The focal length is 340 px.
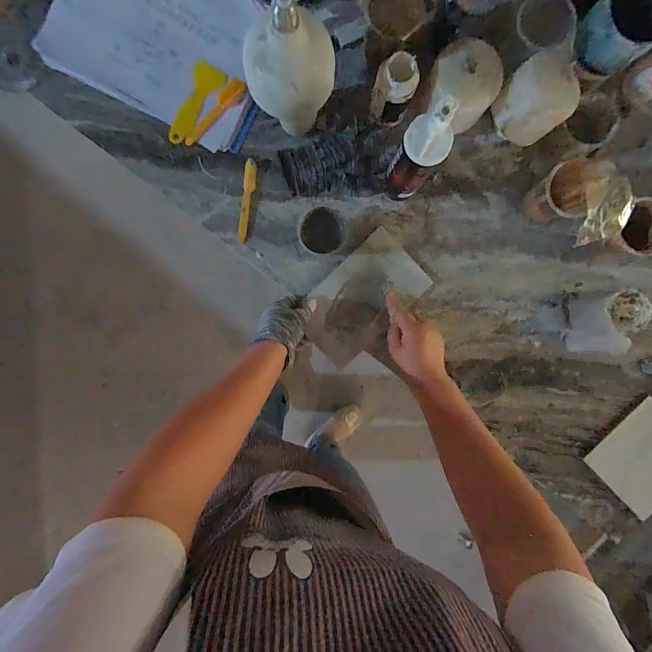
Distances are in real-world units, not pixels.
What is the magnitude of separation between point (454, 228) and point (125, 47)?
566 millimetres

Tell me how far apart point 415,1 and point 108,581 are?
68.9 centimetres

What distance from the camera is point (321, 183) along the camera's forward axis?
52.1 cm

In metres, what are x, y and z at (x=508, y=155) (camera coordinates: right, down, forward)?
(0.285, -0.267, 0.526)

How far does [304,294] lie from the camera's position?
0.528 metres

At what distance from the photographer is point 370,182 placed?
522mm

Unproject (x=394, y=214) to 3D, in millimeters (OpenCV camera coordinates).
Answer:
(108, -175, 529)

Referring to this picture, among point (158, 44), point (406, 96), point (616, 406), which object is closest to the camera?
point (406, 96)

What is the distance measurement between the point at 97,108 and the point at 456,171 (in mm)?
552

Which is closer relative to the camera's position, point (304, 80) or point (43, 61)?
point (304, 80)

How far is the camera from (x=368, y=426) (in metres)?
1.219

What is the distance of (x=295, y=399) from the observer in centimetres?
124.6

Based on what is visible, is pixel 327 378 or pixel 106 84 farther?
pixel 327 378

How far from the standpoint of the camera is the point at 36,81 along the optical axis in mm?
502

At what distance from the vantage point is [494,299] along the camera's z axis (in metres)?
0.540

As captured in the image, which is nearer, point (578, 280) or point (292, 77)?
point (292, 77)

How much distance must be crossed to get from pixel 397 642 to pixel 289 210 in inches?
19.87

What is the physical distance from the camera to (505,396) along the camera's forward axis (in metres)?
0.556

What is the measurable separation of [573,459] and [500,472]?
0.875 ft

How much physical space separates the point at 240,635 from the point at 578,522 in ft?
2.022

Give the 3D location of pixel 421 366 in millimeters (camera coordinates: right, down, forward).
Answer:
(136, 57, 478)

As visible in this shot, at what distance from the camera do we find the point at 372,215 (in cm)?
52.7

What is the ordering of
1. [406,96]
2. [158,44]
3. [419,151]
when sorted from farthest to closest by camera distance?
[158,44] → [406,96] → [419,151]
